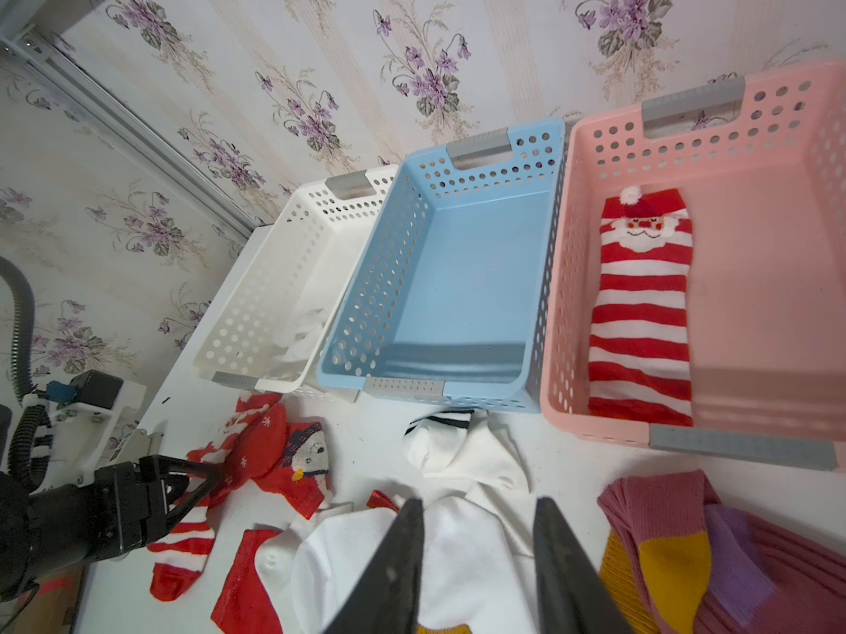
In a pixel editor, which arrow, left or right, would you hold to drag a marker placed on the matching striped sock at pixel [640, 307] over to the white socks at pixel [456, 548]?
Left.
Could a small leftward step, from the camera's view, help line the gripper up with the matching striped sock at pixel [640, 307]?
No.
